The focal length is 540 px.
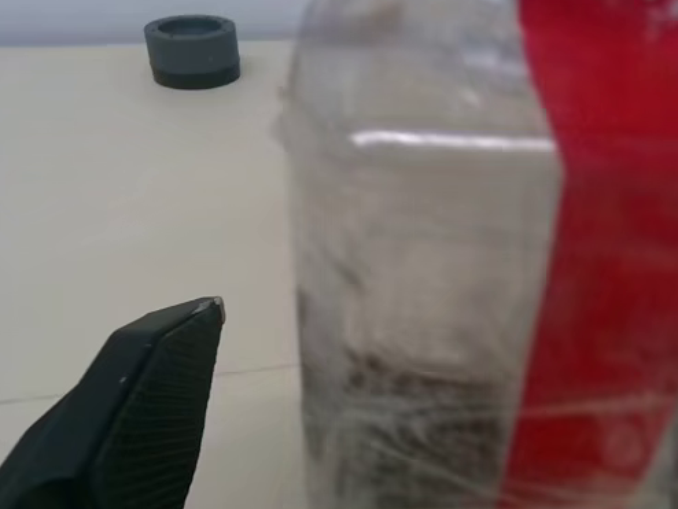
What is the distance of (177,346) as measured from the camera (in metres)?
0.079

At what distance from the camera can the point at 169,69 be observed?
15.36 inches

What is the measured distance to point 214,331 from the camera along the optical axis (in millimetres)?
93

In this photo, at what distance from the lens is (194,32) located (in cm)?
41.9

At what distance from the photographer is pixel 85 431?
62mm

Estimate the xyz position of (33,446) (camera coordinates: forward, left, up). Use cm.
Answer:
(6.2, 3.4, -2.2)

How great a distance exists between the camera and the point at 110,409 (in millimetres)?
64

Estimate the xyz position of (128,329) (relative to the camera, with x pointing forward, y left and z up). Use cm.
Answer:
(7.8, 3.0, -1.1)

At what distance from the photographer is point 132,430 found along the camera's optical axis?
0.066m

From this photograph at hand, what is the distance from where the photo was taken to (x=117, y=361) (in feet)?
0.235

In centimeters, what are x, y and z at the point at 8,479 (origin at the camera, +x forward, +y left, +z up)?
(5.9, 3.5, -2.4)

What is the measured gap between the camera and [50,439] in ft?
0.203
